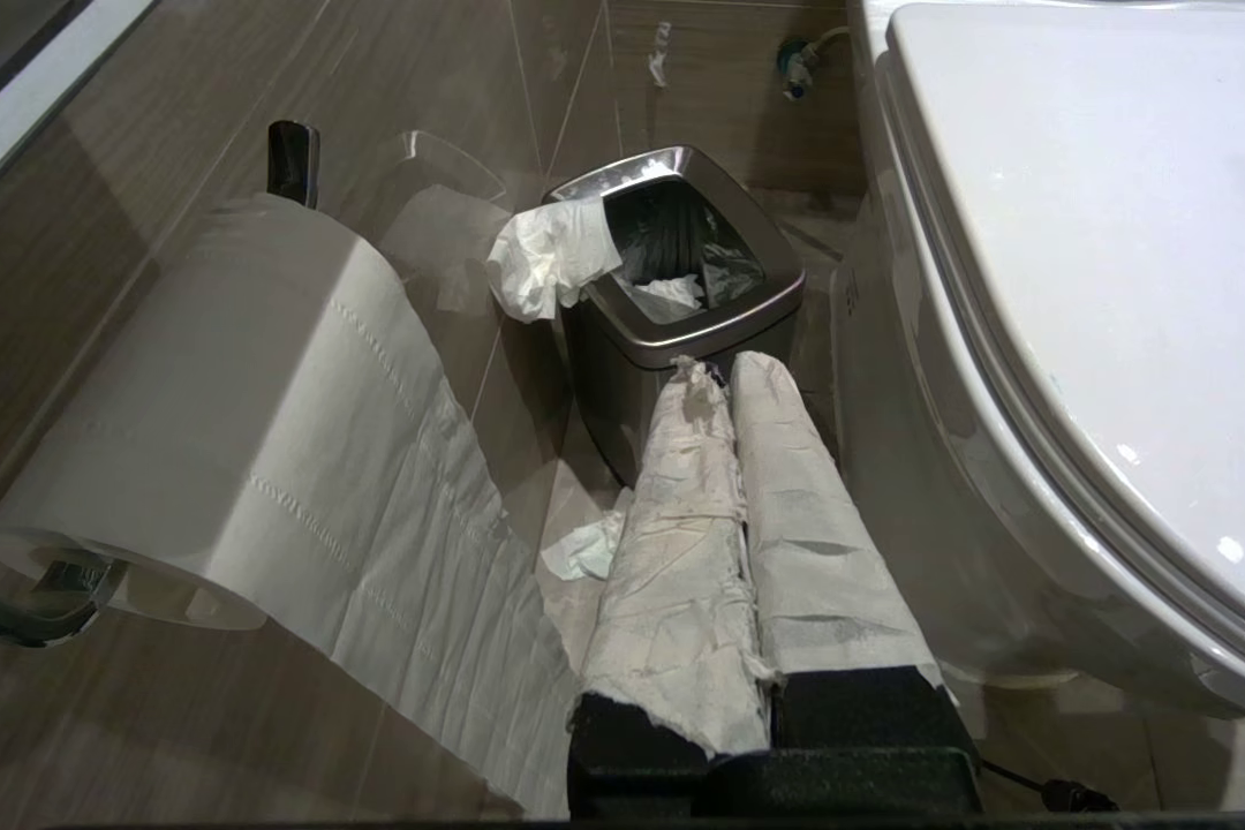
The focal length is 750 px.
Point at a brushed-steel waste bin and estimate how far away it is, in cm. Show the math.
Location: (702, 243)
Endpoints: (568, 356), (756, 204)
Apparent size = √((756 - 568)² + (356 - 204)²) = 242 px
True size ≈ 21.7 cm
Distance = focal length × true size / apparent size = 750 × 21.7 / 242 = 67.3 cm
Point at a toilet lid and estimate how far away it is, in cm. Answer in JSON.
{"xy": [1153, 142], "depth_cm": 45.0}
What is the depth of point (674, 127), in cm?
105.7
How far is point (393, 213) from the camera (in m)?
0.406
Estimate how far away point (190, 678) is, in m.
0.287
